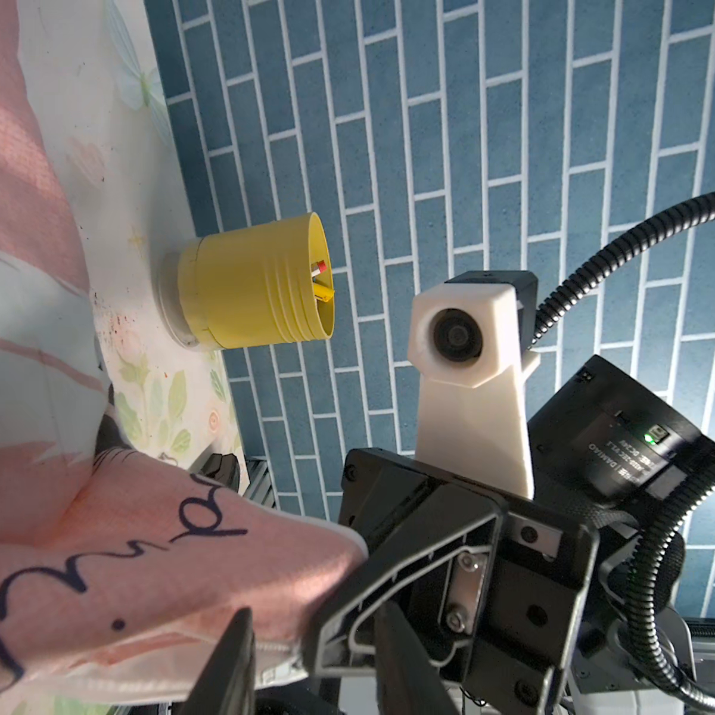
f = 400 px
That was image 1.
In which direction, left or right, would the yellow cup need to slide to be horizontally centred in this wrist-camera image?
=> Right.
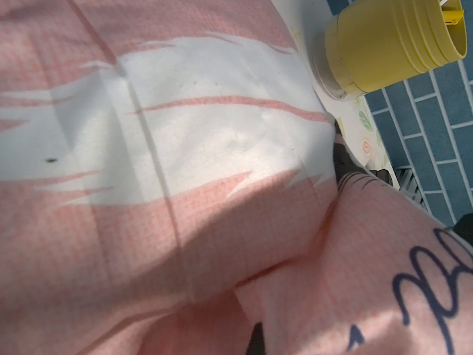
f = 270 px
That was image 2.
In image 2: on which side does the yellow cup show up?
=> Right.
